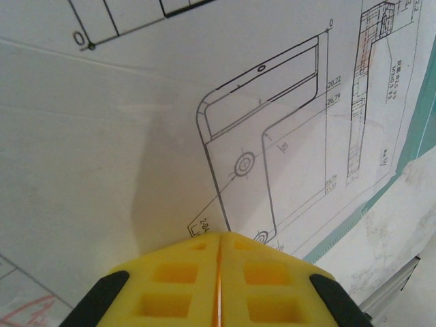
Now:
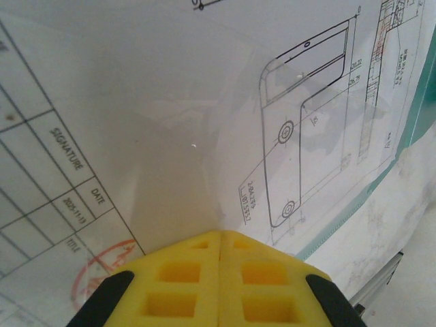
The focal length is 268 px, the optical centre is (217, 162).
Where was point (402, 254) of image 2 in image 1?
[419, 259]
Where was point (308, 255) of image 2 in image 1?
hidden
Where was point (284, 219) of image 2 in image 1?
hidden
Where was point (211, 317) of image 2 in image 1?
on the gripper
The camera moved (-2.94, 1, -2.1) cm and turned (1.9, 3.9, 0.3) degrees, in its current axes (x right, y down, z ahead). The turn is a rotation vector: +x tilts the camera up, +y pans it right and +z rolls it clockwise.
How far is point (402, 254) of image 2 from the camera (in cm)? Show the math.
In image 1: (419, 259)
Lens distortion: small
Corrected for the turn = (419, 259) rotated by (-1.9, -3.9, -0.3) degrees = (394, 263)
Parallax in y = 263 - 254 = 9 px, too small to triangulate
Estimated depth ~ 53.9 cm
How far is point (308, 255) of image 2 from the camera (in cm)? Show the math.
In image 1: hidden, so can't triangulate
Estimated depth ~ 16.0 cm
